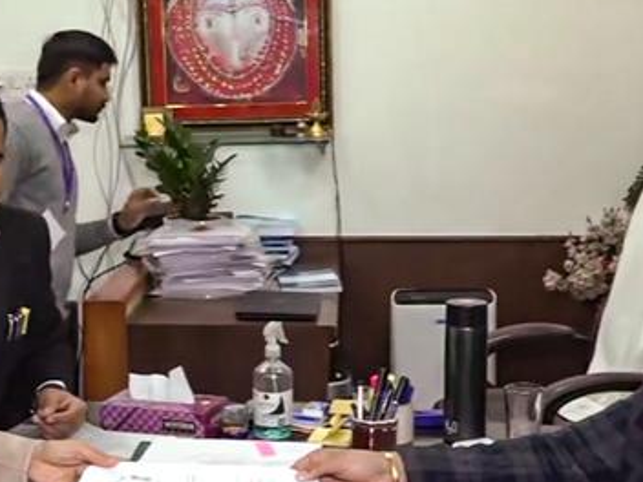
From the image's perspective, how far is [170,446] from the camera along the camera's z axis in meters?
1.64

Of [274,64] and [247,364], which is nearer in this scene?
[247,364]

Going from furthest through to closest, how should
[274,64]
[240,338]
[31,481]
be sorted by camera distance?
[274,64]
[240,338]
[31,481]

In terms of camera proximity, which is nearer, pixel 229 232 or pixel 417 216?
pixel 229 232

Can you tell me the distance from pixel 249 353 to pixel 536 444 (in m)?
1.32

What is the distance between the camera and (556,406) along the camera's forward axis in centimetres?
244

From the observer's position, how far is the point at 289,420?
185 cm

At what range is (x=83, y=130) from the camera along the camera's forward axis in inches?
152

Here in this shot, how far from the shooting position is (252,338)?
9.37 ft

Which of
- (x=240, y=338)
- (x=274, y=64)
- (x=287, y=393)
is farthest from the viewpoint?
(x=274, y=64)

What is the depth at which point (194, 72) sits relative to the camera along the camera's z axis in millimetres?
3816

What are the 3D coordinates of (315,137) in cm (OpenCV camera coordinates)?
(-3, -37, 379)

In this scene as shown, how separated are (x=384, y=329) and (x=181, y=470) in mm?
2614

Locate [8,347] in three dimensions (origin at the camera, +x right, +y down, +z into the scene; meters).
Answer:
(-0.59, 0.20, 1.92)

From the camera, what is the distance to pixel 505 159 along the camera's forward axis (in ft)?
12.6

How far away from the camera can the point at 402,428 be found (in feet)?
6.14

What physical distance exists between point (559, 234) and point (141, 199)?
150 centimetres

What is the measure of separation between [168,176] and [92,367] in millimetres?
856

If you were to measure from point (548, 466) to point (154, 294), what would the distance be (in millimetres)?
1836

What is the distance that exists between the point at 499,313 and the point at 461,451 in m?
2.32

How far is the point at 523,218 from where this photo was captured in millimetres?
3855

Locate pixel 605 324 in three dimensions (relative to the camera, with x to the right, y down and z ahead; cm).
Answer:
(79, 23, 299)

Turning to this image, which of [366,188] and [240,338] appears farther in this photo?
[366,188]
